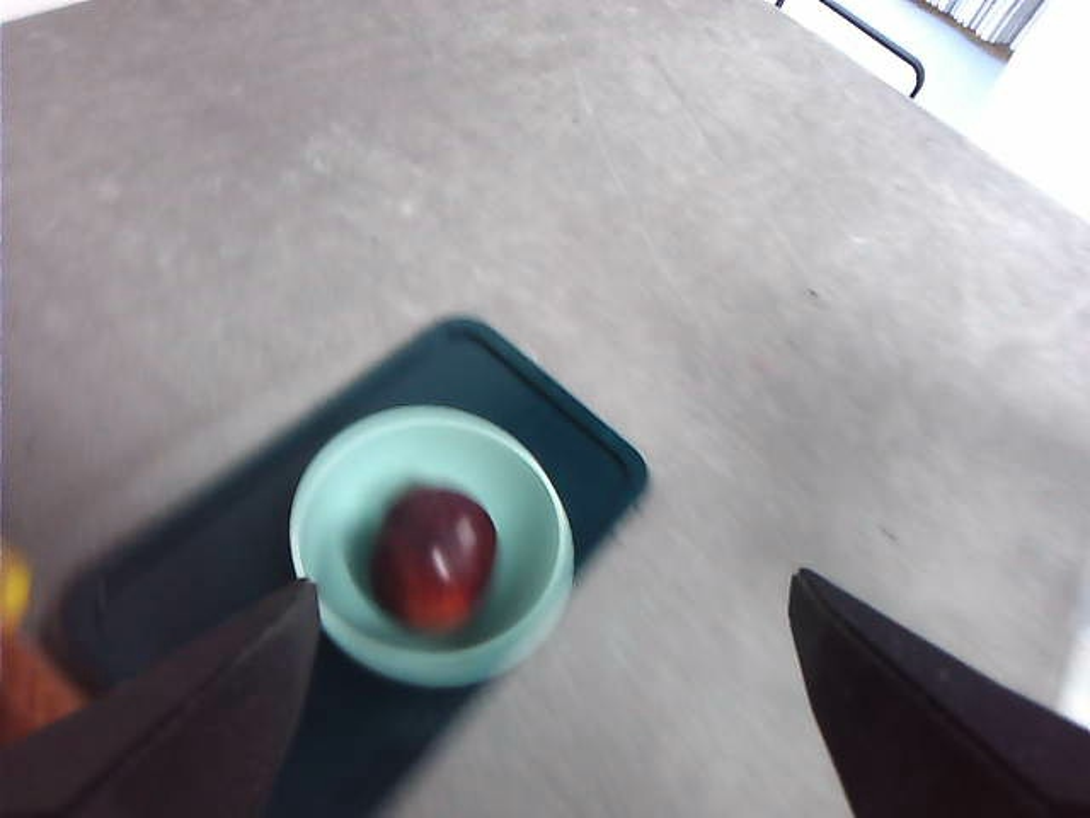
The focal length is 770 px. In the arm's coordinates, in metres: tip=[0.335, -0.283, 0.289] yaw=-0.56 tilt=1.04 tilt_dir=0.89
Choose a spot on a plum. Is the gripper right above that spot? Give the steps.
Plum: at (435, 556)
Spot straight below the gripper: below the image
Gap right in the image ~ -0.013 m
Gap up in the image ~ 0.113 m
Image right, in the arm's axes = (cos(yaw), sin(yaw)) = (cos(-0.56), sin(-0.56)) = (0.847, -0.531)
Image up, in the arm's axes = (-sin(yaw), cos(yaw)) = (0.531, 0.847)
Move = gap right * image right + gap up * image up = -0.013 * (0.847, -0.531) + 0.113 * (0.531, 0.847) = (0.049, 0.103) m
Goal = tip + move = (0.335, -0.283) + (0.049, 0.103) = (0.384, -0.180) m
Length of the move = sqrt(0.049**2 + 0.103**2) = 0.114 m
Lined up (within 0.02 m)? 0.114 >= 0.02, so no
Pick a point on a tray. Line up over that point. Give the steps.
Tray: at (562, 428)
Spot straight below the gripper: below the image
Gap right in the image ~ 0.055 m
Gap up in the image ~ 0.226 m
Image right, in the arm's axes = (cos(yaw), sin(yaw)) = (cos(-0.56), sin(-0.56)) = (0.847, -0.531)
Image up, in the arm's axes = (-sin(yaw), cos(yaw)) = (0.531, 0.847)
Move = gap right * image right + gap up * image up = 0.055 * (0.847, -0.531) + 0.226 * (0.531, 0.847) = (0.167, 0.162) m
Goal = tip + move = (0.335, -0.283) + (0.167, 0.162) = (0.502, -0.121) m
Length of the move = sqrt(0.167**2 + 0.162**2) = 0.233 m
Lined up before the move (within 0.02 m)? 0.233 >= 0.02, so no
